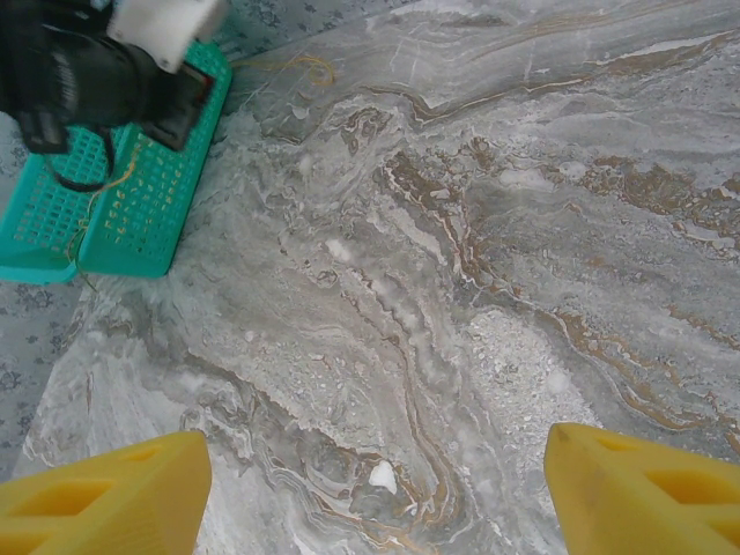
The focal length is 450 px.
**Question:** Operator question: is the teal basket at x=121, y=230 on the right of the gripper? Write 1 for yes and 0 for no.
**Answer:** 0

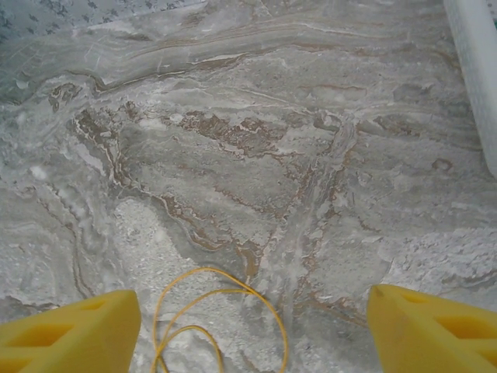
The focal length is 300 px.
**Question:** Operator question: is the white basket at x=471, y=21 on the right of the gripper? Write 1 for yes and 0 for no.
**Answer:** 1

